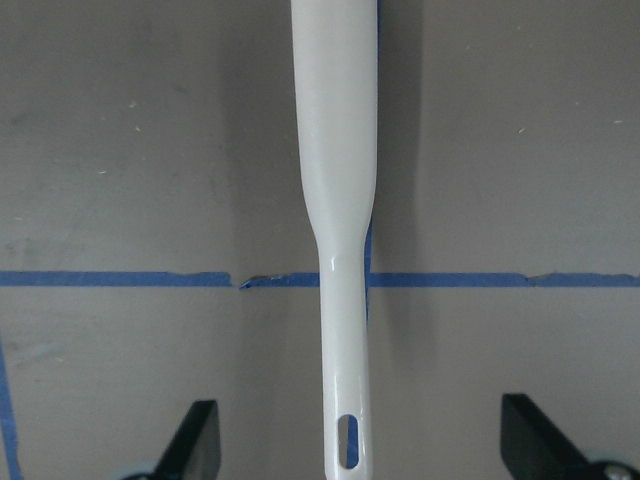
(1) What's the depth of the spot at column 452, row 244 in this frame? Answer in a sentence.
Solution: In this image, the depth of the spot at column 452, row 244 is roughly 29.3 cm.
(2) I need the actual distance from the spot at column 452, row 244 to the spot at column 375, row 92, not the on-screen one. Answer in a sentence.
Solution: The estimated distance from the spot at column 375, row 92 to the spot at column 452, row 244 is 11.6 cm.
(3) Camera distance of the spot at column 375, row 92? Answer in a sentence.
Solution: The spot at column 375, row 92 is at a depth of 22.4 cm.
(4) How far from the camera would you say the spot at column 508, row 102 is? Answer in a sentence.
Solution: The depth of the spot at column 508, row 102 is 27.1 cm.
